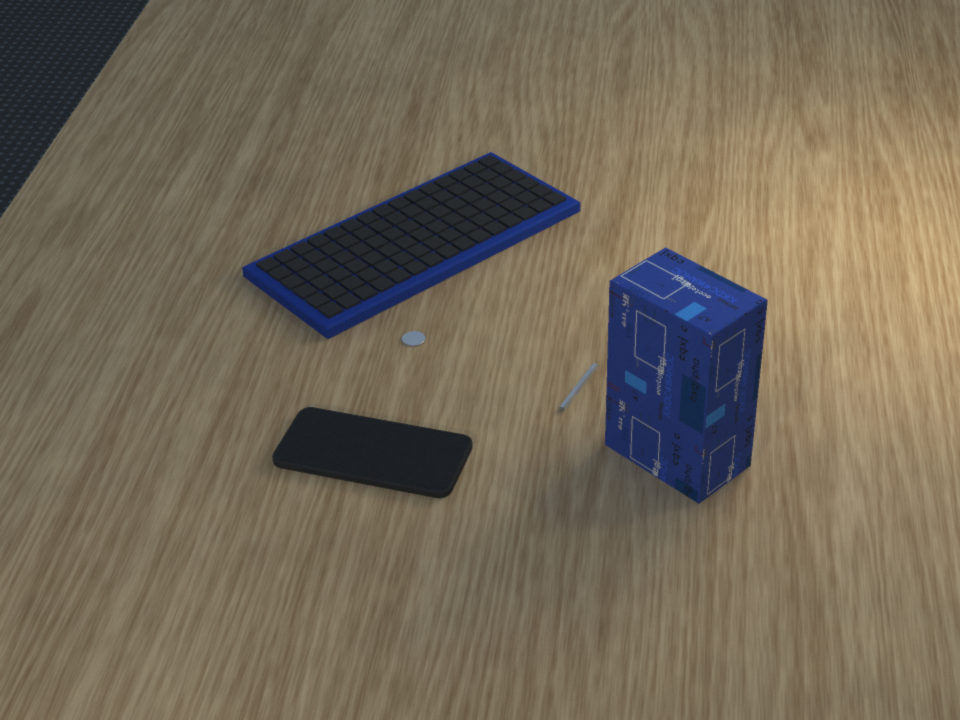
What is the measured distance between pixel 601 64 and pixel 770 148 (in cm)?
25.0

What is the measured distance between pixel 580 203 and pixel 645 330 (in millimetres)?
389

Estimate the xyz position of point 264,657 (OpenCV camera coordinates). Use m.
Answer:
(-0.148, 0.204, 1.091)

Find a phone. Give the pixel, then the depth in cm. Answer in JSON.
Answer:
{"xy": [373, 452], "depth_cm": 124.5}

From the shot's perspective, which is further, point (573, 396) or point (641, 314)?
point (573, 396)

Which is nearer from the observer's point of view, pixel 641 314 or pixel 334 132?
pixel 641 314

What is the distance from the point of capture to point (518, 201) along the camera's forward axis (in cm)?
152.0

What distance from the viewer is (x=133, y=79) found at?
5.808 feet

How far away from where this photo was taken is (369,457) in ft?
4.07

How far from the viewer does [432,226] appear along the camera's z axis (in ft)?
4.87

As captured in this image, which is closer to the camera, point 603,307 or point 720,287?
point 720,287

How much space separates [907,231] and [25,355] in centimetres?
80.8

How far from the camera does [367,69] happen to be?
69.86 inches

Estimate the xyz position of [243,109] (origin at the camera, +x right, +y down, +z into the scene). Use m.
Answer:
(-0.254, -0.269, 1.709)

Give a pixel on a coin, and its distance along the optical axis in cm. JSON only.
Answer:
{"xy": [413, 339], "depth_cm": 137.1}

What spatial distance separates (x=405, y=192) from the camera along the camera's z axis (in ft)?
5.05

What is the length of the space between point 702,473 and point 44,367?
57.0cm

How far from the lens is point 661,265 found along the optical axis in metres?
1.17

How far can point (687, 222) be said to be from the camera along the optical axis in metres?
1.51
